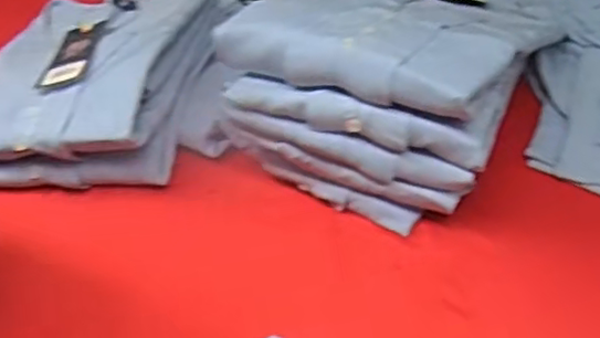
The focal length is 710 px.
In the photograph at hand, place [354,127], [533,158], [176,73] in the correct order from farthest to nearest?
1. [176,73]
2. [533,158]
3. [354,127]

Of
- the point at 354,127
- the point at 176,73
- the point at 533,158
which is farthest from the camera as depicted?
the point at 176,73

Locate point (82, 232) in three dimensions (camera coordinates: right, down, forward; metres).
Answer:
(-0.185, 0.055, 0.621)

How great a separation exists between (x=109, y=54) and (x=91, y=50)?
0.032m

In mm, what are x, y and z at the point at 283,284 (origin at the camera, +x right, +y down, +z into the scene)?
(-13, 91, 558)

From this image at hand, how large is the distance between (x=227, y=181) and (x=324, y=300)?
6.24 inches

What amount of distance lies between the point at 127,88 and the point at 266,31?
0.497 feet

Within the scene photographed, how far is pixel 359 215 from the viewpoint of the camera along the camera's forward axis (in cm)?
58.9

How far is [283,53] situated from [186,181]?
7.06 inches

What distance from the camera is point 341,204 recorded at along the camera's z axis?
597 millimetres

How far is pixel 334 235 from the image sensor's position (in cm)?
58.1

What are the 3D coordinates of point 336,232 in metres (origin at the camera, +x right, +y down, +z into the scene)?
(0.030, 0.053, 0.583)

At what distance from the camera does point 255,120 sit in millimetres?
575

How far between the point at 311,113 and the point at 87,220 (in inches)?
9.03

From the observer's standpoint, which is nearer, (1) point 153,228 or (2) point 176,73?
(1) point 153,228

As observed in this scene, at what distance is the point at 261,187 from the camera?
0.631 m

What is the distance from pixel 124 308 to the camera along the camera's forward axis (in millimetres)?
553

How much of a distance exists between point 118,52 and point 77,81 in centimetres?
4.7

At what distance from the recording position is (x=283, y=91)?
0.554 m

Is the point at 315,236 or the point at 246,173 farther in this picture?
the point at 246,173

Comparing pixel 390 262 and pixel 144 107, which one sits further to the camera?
pixel 144 107

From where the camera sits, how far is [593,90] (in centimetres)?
63.3

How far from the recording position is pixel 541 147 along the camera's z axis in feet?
2.014
